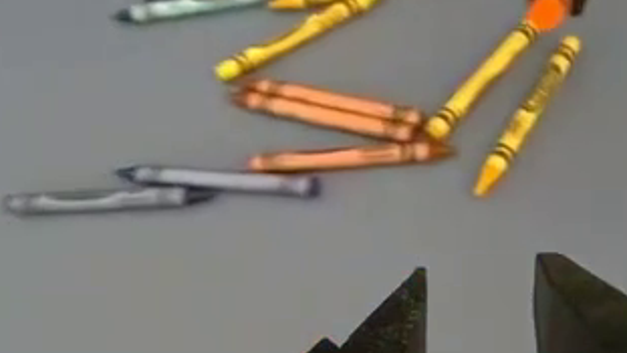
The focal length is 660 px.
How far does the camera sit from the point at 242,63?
319mm

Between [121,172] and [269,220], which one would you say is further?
[121,172]

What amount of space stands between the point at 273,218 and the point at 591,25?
17.7 cm

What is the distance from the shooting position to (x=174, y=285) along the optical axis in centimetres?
28.1

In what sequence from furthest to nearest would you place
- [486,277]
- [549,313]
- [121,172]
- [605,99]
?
1. [121,172]
2. [605,99]
3. [486,277]
4. [549,313]

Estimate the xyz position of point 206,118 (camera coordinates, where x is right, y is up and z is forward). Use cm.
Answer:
(-4.9, 2.8, 31.6)

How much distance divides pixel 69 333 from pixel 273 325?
84 millimetres

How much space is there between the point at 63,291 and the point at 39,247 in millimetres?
25

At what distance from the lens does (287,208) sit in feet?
0.944

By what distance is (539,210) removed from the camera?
266 mm

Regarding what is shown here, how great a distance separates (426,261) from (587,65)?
4.81 inches

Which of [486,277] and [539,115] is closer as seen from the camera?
[486,277]

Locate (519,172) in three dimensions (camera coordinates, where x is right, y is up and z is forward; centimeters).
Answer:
(8.9, 0.2, 27.5)

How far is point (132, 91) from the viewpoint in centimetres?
33.0

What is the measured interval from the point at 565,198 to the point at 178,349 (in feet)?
0.559

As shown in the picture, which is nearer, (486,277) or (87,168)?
(486,277)

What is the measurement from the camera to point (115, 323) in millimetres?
279

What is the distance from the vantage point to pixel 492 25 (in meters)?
0.311

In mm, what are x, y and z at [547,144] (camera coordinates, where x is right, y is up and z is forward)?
(104, 14, 279)

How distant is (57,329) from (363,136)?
0.495 ft

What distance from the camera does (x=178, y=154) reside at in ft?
1.015

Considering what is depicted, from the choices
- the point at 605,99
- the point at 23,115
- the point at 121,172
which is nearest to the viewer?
the point at 605,99

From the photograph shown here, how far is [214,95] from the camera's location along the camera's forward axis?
32.0 centimetres
